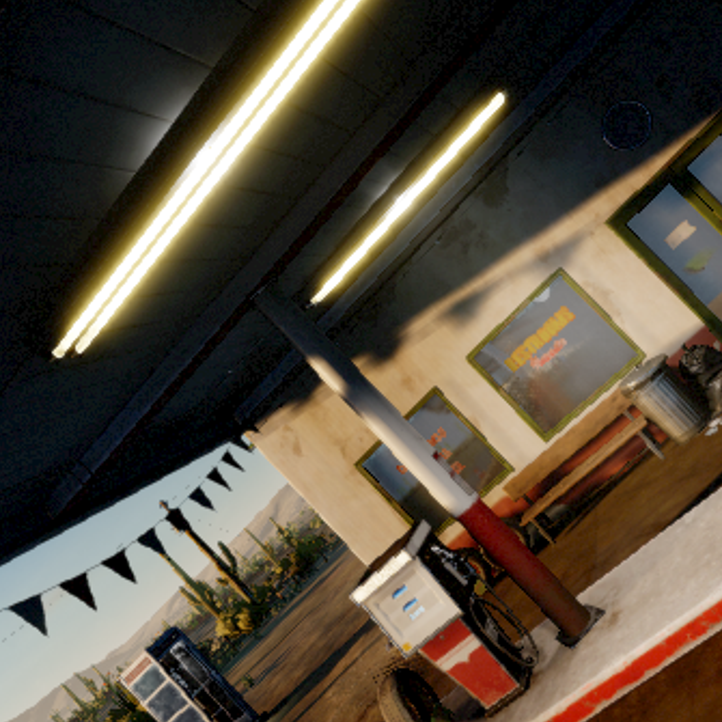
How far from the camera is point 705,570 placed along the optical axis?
4.74 m

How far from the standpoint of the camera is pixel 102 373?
5.41 m

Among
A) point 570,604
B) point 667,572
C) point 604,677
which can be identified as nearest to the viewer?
point 604,677

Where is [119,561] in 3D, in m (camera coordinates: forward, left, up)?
(6.81, 2.31, -1.94)

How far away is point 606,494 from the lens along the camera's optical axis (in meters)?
8.62

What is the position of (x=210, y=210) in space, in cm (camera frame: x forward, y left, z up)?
(455, 96, 97)

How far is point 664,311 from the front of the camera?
832 cm

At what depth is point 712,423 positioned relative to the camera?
7.64 metres

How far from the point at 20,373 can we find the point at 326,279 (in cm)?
381

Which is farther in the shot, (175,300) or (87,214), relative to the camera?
(175,300)

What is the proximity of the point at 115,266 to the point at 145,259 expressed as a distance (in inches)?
6.4

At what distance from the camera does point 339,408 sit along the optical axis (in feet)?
32.6

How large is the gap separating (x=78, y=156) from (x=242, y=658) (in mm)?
29915

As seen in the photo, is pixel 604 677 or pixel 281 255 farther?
pixel 281 255

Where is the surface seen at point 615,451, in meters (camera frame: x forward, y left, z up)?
(8.78, -3.35, -1.19)

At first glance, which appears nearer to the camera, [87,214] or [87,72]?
[87,72]

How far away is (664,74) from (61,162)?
727 cm

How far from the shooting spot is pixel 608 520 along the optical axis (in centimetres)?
778

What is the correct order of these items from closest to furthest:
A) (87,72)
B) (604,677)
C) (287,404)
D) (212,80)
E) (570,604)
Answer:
(87,72), (212,80), (604,677), (570,604), (287,404)

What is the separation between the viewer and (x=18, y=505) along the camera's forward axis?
21.0ft

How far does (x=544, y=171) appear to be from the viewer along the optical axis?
8.53m

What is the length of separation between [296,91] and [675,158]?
5.73m

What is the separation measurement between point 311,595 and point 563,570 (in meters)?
23.1
